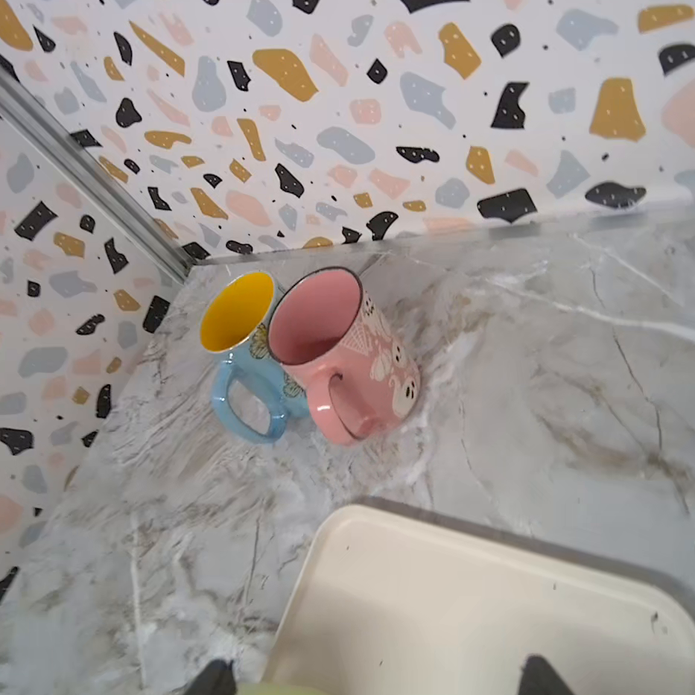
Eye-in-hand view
Q1. In a horizontally flipped copy of this photo, which side would the blue mug seen at column 240, row 310 be on compared with the glazed pink ceramic mug seen at column 369, row 404, left or right?
A1. right

Q2. Would a gripper moving from the blue mug seen at column 240, row 310 to the glazed pink ceramic mug seen at column 369, row 404 need to go leftward in the frame?
A2. no

